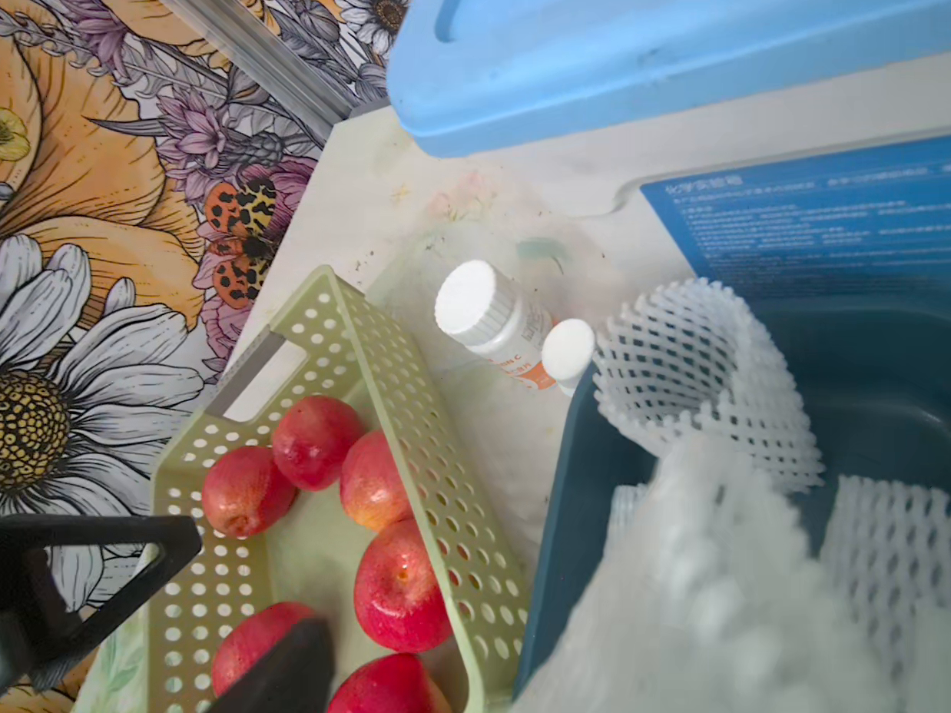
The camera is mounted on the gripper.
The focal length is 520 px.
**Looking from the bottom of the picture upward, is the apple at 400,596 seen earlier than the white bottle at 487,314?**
yes

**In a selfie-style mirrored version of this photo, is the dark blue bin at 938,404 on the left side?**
yes

